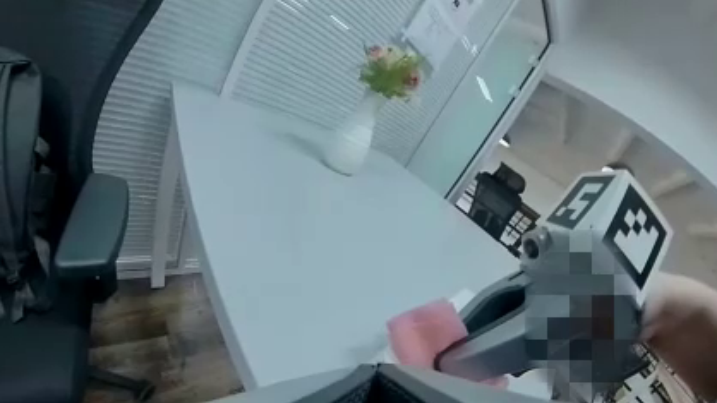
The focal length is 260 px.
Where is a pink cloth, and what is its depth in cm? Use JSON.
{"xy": [424, 331], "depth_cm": 17.6}
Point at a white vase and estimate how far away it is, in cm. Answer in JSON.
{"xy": [347, 148], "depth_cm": 57.2}
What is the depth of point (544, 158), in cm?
350.8
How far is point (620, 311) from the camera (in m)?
0.127
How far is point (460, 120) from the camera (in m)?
1.709
